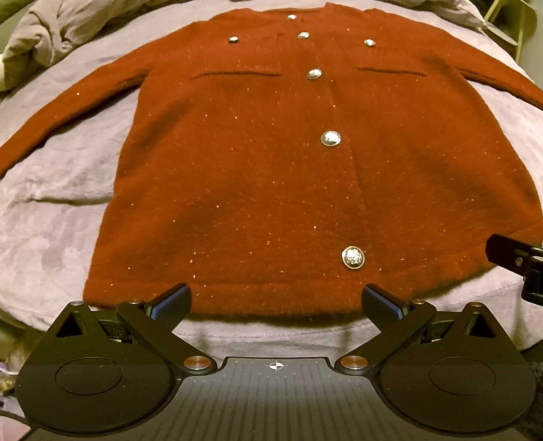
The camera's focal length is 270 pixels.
Give a pixel on a small red buttoned cardigan, and its distance along the optical axis in cm. Format: JSON

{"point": [260, 172], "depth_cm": 22.0}

